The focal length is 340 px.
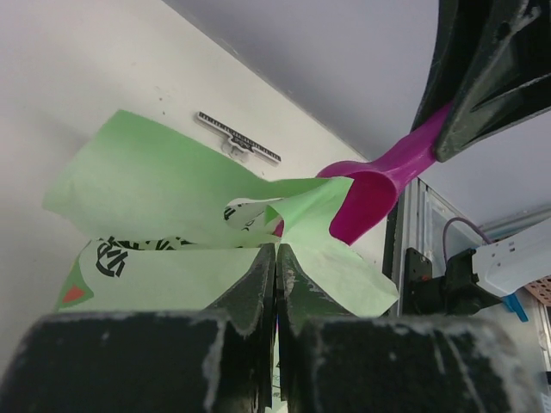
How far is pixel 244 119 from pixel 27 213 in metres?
0.33

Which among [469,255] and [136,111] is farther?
[469,255]

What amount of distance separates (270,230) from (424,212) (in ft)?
2.18

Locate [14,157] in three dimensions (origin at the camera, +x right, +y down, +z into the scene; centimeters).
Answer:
(-27.1, -5.0, 33.7)

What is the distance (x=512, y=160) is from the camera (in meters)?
0.69

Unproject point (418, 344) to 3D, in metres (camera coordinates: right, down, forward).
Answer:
(0.013, 0.013, 0.032)

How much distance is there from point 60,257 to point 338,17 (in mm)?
542

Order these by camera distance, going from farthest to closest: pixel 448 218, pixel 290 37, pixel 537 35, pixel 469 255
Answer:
1. pixel 448 218
2. pixel 290 37
3. pixel 469 255
4. pixel 537 35

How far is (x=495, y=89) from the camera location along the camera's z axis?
21.0 centimetres

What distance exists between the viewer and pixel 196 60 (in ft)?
1.76

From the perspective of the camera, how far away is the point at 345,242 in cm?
25.9

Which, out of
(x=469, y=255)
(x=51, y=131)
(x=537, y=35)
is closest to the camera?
(x=537, y=35)

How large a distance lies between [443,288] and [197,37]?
0.59 m

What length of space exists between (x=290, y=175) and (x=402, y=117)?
0.962ft

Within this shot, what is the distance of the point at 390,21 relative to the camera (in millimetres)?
549

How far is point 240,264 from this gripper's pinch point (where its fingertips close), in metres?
0.03

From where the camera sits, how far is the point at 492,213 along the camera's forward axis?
2.712 ft

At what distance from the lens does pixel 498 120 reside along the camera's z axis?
8.75 inches

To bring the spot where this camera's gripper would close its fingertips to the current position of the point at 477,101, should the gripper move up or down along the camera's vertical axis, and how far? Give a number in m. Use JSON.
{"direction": "up", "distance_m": 0.085}

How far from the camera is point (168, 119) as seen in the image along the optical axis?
46.2cm

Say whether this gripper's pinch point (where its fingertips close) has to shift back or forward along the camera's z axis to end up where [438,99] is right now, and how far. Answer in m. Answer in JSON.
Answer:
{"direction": "forward", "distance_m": 0.086}

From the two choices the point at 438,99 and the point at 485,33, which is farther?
the point at 438,99

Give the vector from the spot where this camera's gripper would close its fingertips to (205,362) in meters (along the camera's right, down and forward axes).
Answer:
(-0.005, -0.005, -0.118)

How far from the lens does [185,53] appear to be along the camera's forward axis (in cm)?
53.0

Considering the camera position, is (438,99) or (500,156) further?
(500,156)

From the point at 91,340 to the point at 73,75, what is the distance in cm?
47.7

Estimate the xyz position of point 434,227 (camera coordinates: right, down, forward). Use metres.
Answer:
(0.346, 0.049, 0.755)
